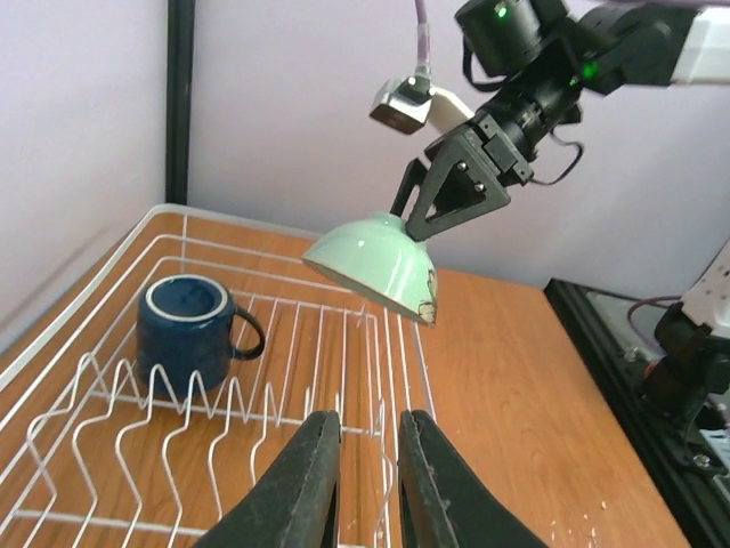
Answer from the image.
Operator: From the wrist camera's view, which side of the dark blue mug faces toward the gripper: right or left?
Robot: right
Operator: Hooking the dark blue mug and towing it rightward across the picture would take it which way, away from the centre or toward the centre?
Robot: toward the centre
